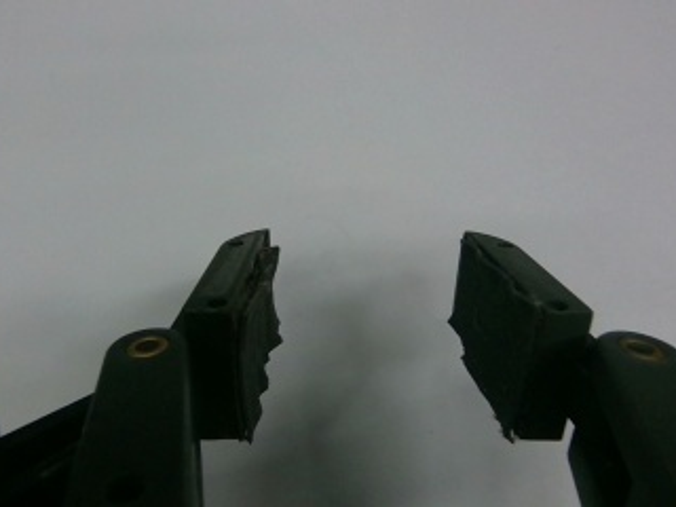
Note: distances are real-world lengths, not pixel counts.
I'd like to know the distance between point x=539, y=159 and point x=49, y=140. 7.2 inches.
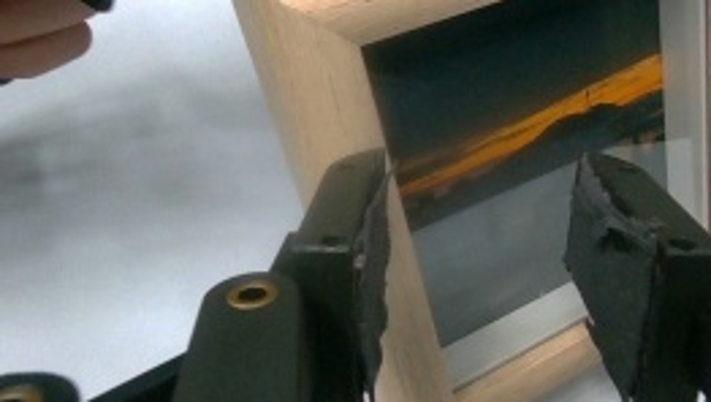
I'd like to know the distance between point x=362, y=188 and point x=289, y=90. 0.8 inches.
